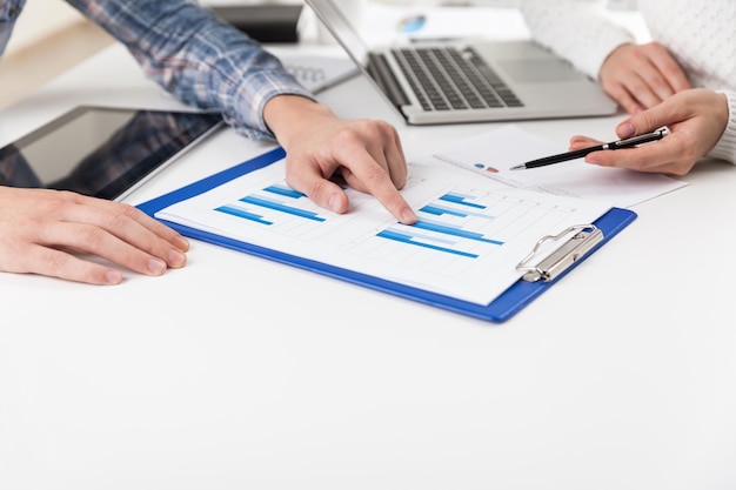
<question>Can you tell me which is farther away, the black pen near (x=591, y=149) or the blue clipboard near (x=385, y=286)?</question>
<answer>The black pen.</answer>
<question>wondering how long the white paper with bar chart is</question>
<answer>About 304mm.</answer>
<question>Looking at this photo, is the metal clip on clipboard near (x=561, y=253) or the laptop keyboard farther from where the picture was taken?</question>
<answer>The laptop keyboard.</answer>
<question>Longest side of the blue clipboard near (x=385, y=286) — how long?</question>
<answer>About 264mm.</answer>
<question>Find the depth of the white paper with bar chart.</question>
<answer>About 833mm.</answer>
